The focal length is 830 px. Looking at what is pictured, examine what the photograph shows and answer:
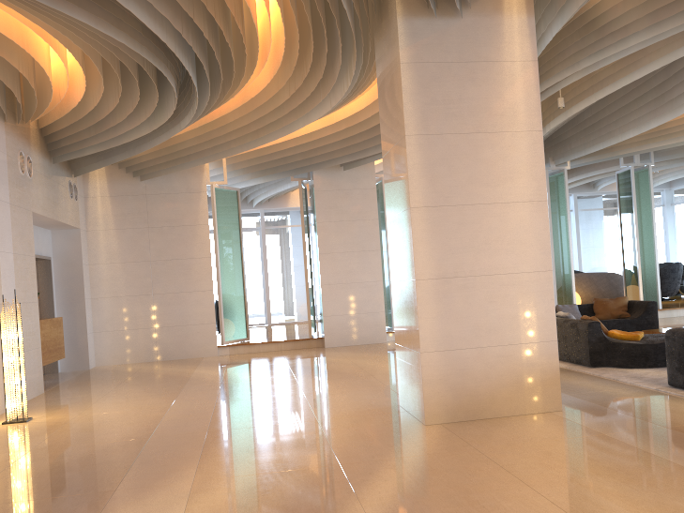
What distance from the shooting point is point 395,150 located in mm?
7652

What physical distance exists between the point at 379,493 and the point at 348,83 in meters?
5.72

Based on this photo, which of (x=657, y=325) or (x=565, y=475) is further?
(x=657, y=325)

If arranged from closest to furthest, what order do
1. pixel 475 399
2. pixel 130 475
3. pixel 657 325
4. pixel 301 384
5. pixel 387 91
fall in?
pixel 130 475 → pixel 475 399 → pixel 387 91 → pixel 301 384 → pixel 657 325

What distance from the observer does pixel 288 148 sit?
52.5 feet

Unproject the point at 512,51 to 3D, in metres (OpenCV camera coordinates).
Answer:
(1.51, -1.82, 7.29)

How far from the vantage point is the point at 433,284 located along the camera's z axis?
713 centimetres

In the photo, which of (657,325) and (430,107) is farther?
(657,325)

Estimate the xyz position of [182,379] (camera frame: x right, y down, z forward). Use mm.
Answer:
(-2362, 1836, 12667)

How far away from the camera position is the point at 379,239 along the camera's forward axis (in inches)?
662

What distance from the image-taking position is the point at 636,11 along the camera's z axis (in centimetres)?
801

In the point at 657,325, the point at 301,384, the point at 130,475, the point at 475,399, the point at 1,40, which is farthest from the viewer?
the point at 657,325

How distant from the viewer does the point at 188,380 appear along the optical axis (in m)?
12.5

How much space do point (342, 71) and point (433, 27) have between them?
111 inches

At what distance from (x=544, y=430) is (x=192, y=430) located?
3.33 meters

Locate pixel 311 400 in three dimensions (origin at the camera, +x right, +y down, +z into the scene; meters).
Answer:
(-0.34, 1.59, 9.19)

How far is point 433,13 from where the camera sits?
7.22 meters

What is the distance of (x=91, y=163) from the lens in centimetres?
1469

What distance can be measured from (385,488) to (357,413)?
300 centimetres

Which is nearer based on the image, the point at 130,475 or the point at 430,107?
the point at 130,475

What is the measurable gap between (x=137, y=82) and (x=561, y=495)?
7.04 metres

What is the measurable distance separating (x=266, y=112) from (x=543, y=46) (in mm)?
4831

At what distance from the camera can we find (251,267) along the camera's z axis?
79.2 ft
